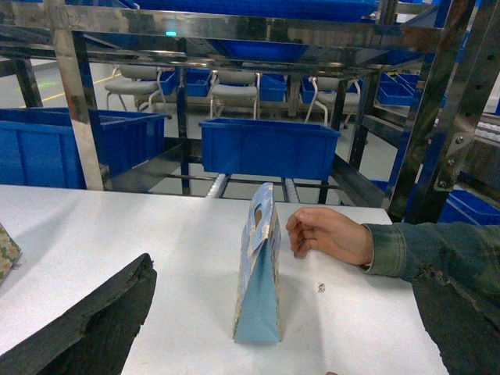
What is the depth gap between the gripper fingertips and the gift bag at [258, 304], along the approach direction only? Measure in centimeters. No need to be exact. 15
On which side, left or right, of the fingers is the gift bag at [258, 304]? left
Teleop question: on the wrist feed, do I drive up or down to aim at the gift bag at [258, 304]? down
